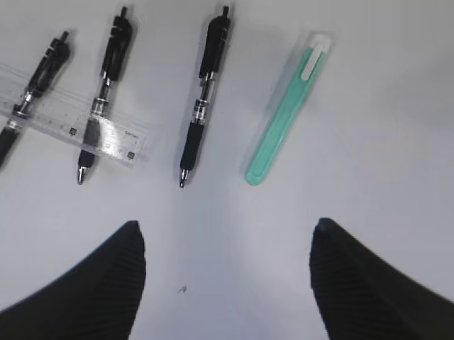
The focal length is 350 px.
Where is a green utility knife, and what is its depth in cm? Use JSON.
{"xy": [314, 54], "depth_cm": 26.2}
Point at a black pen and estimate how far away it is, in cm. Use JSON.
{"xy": [218, 28], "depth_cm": 26.9}
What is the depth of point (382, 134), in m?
0.273
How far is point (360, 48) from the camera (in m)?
0.271
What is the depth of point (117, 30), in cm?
27.5
